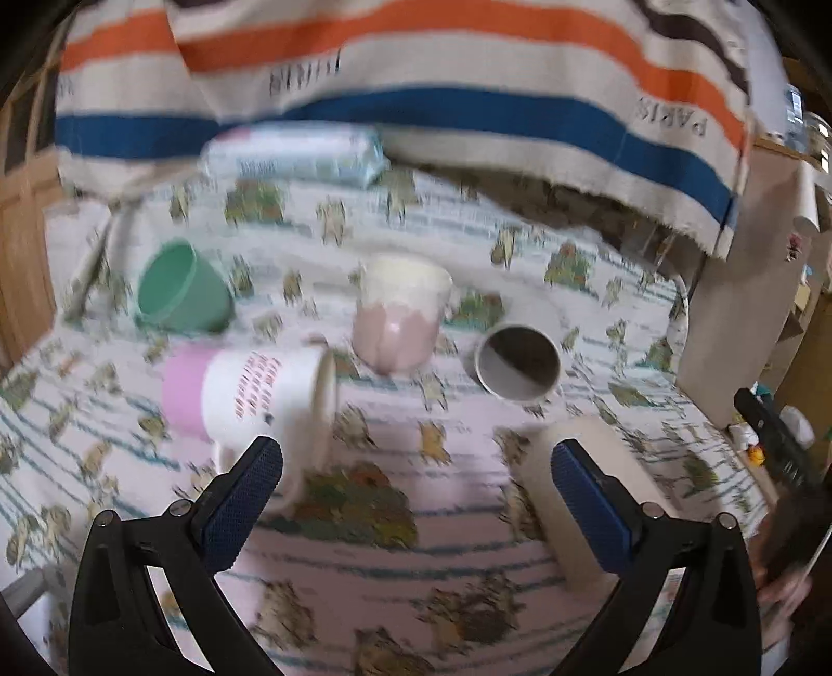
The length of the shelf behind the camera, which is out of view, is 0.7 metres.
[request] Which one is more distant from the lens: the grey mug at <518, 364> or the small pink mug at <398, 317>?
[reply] The grey mug is the more distant one.
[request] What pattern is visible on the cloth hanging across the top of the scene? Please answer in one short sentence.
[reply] The cloth has broad orange, blue and dark stripes on a pale background, along with printed lettering.
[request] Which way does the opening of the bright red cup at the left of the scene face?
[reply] The cup at the left is green rather than red, and its opening faces towards the camera and to the left.
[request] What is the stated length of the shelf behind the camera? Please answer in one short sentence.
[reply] The shelf behind the camera is stated to be 0.7 metres long.
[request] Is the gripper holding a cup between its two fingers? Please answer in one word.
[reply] No
